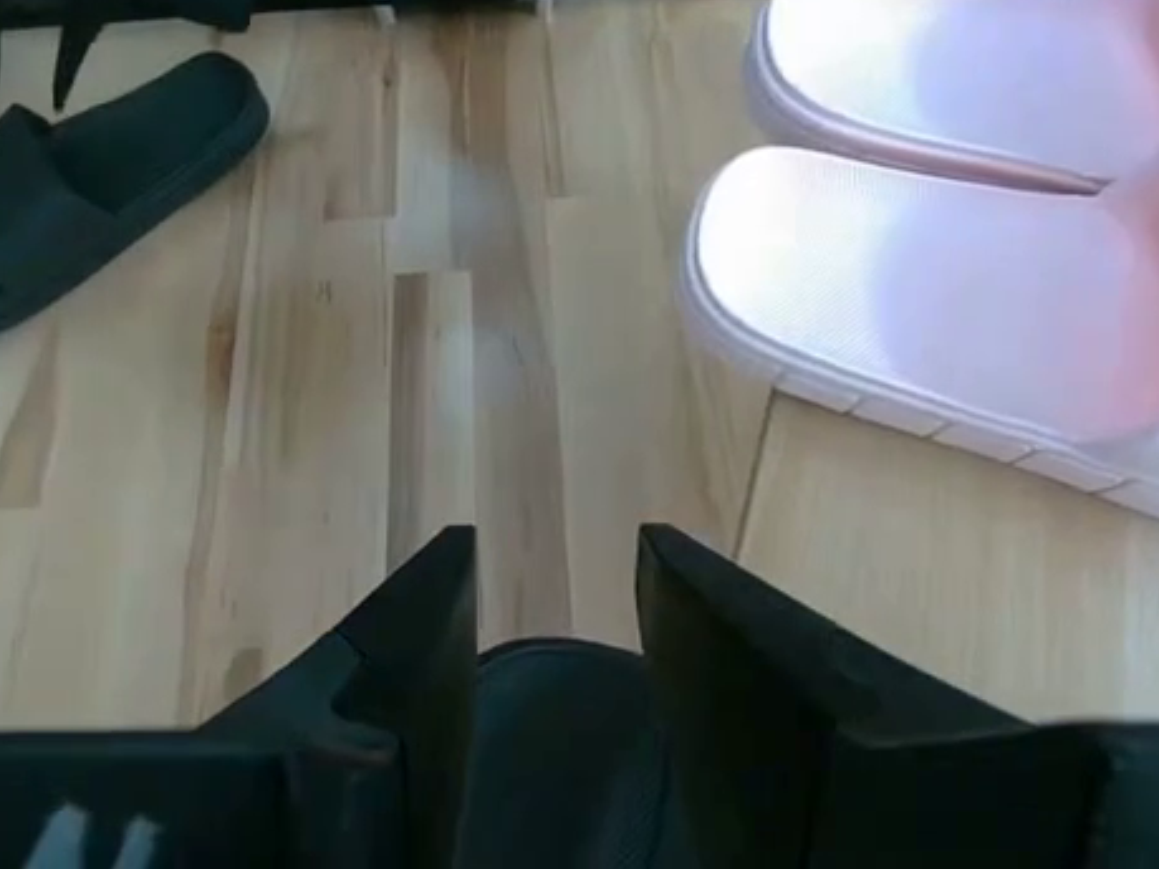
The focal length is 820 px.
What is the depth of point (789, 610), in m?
0.08
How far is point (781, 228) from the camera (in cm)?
24.7
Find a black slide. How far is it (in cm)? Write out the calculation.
Position in the image: (54, 193)
Endpoints: (9, 108), (117, 252)
Size in pixels = sqrt((117 - 9)**2 + (252 - 108)**2) = 180 px
Actual size ~ 9.7 cm
Depth = focal length * actual size / size in pixels = 820 * 9.7 / 180 = 44.2 cm
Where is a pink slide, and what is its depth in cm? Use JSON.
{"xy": [1031, 89], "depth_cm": 26.6}
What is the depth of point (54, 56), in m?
0.56
